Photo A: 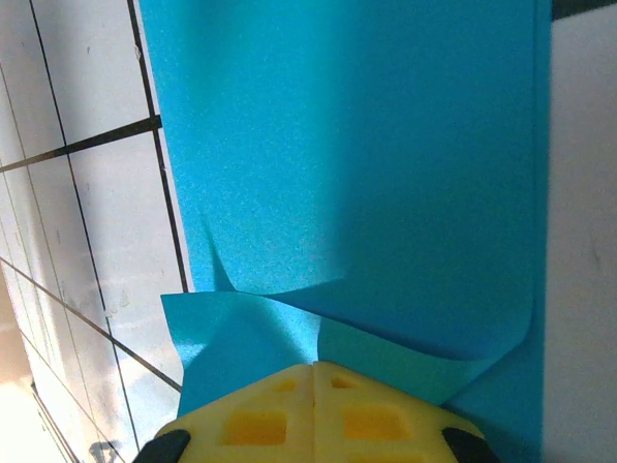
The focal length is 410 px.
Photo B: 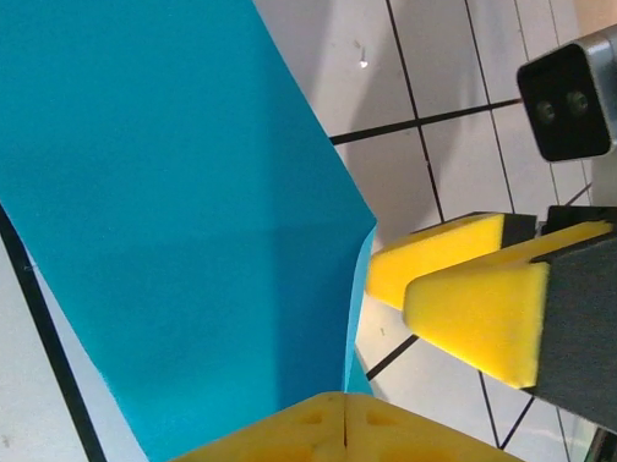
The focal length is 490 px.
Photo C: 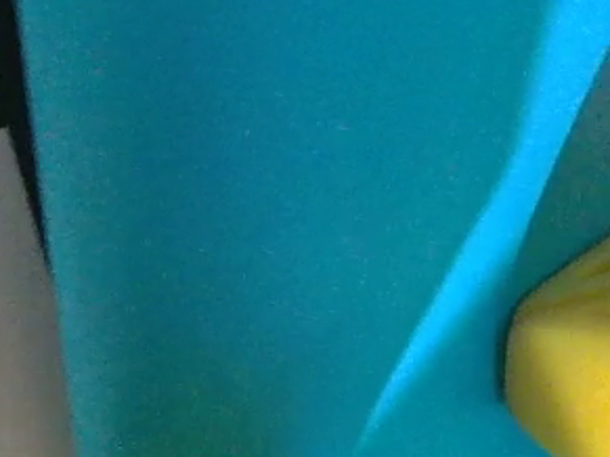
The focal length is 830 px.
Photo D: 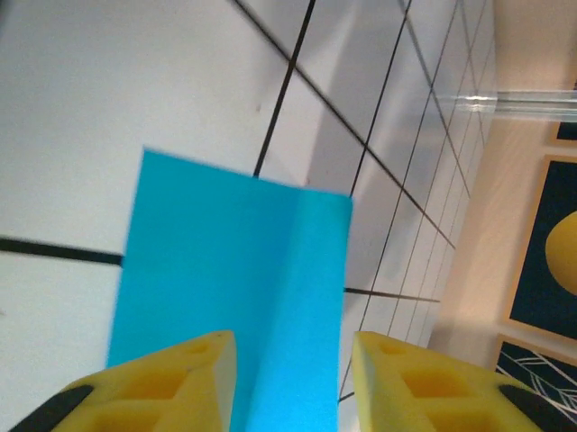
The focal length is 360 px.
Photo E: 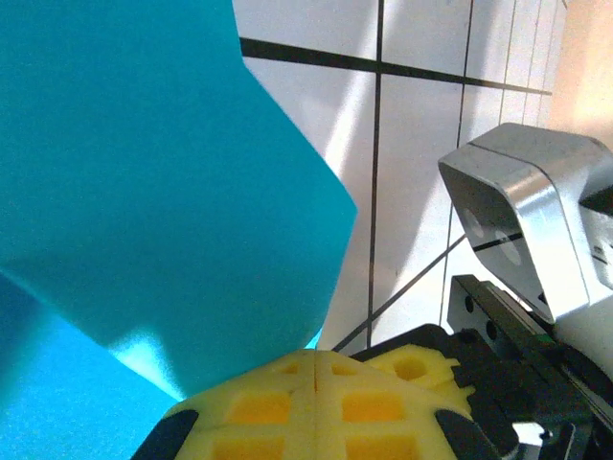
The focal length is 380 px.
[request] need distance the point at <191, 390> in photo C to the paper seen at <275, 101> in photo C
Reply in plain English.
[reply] The vector from the point at <191, 390> in photo C to the paper seen at <275, 101> in photo C has a length of 2.9 cm.
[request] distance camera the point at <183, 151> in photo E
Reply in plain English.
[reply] The depth of the point at <183, 151> in photo E is 6.3 cm.
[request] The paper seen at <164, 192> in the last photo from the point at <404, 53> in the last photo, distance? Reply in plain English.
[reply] The paper seen at <164, 192> in the last photo and the point at <404, 53> in the last photo sit about 12.1 cm from each other.
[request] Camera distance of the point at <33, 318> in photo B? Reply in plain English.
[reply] The camera is separated from the point at <33, 318> in photo B by 12.0 cm.
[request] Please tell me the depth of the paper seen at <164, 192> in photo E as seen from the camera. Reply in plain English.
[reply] The paper seen at <164, 192> in photo E has a depth from the camera of 6.1 cm.
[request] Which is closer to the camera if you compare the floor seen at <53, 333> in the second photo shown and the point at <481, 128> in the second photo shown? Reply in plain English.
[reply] Comparing the floor seen at <53, 333> in the second photo shown with the point at <481, 128> in the second photo shown, the nearer to the camera is the floor seen at <53, 333> in the second photo shown.
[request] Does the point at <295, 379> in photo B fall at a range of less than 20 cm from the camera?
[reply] Yes.
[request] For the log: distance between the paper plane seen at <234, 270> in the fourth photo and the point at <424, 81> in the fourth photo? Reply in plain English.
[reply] The distance separating the paper plane seen at <234, 270> in the fourth photo and the point at <424, 81> in the fourth photo is roughly 25.5 cm.
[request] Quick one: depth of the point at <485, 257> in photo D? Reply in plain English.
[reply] The distance from the camera to the point at <485, 257> in photo D is 68.5 cm.
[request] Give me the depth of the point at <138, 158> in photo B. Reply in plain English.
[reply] The point at <138, 158> in photo B lies at roughly 13.9 cm from the camera.
